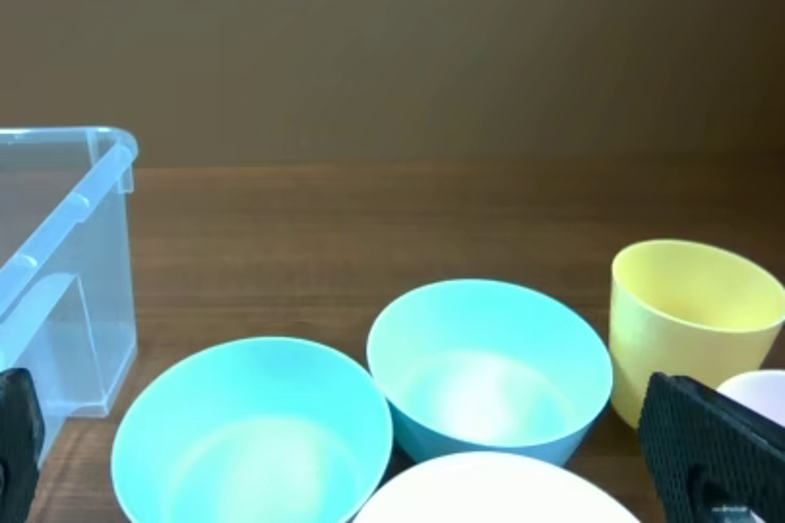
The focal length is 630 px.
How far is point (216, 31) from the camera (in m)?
0.58
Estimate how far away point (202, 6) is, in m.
0.57
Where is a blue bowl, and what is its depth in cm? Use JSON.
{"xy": [252, 442], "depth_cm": 31.7}
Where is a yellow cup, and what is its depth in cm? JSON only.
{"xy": [700, 301], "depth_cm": 33.7}
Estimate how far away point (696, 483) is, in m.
0.08
